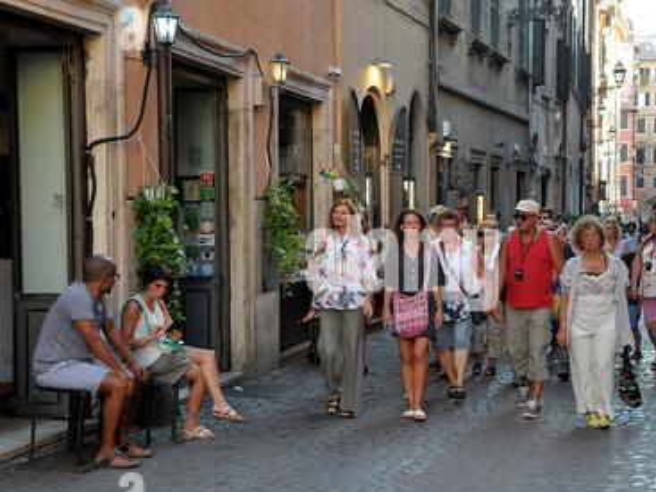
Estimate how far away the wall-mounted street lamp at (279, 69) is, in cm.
1263.3
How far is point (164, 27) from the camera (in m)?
9.594
